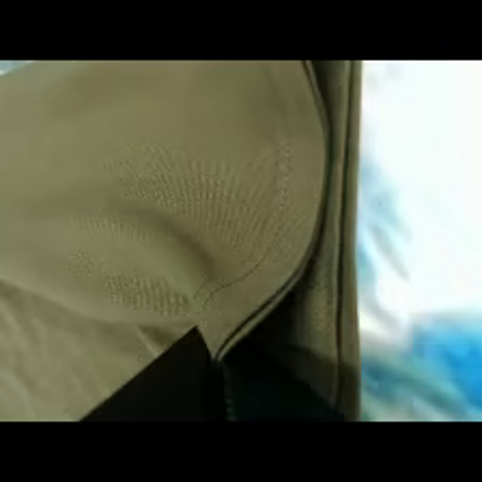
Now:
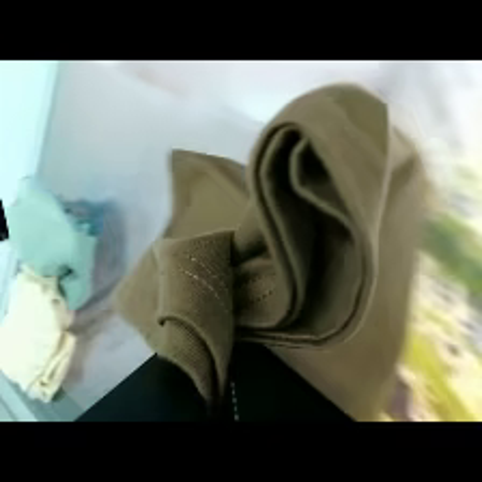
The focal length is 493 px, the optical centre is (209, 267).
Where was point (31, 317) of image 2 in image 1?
out of view
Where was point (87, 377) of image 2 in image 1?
out of view
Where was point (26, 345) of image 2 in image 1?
out of view
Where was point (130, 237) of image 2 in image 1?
out of view
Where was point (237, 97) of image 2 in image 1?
out of view
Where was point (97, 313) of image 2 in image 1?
out of view
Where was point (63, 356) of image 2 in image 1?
out of view
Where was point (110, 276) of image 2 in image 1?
out of view
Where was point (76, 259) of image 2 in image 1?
out of view
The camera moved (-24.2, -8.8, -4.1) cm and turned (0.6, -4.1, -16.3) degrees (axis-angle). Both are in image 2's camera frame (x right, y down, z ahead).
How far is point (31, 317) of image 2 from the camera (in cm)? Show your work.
In image 1: out of view, so can't triangulate
Estimated depth: about 84.6 cm
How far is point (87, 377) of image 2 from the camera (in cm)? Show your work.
In image 1: out of view, so can't triangulate
Estimated depth: about 80.7 cm
